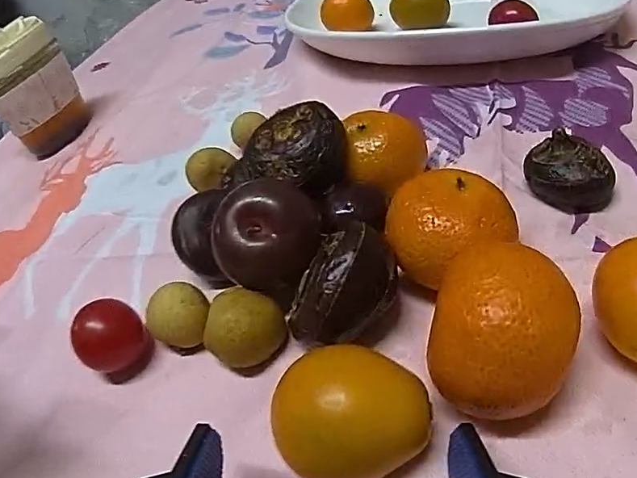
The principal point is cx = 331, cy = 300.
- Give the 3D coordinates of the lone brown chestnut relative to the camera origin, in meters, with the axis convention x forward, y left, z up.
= (0.167, -0.086, 0.051)
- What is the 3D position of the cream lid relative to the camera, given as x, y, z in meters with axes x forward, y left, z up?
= (0.301, 0.262, 0.211)
